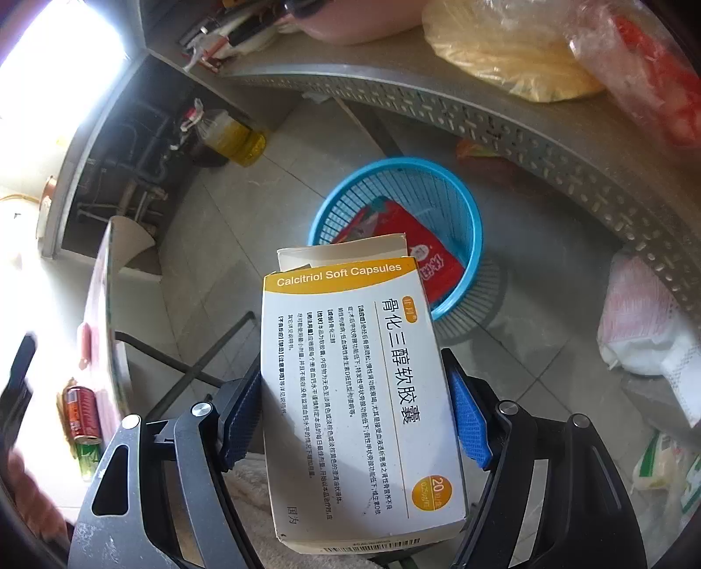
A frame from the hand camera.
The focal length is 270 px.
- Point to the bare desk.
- no bare desk in view
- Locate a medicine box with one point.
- (x=350, y=394)
